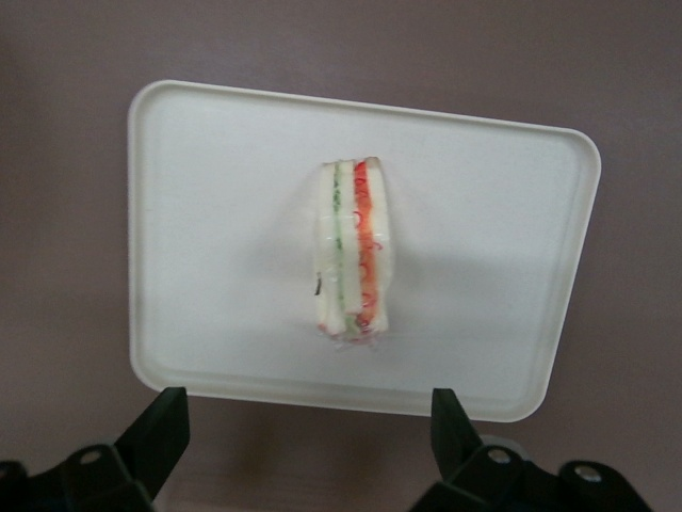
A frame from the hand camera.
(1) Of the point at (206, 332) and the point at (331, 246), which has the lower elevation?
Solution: The point at (206, 332) is lower.
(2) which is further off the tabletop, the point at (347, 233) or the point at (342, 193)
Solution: It's the point at (347, 233).
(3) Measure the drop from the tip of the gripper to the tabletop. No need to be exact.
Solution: The drop is 20 centimeters.
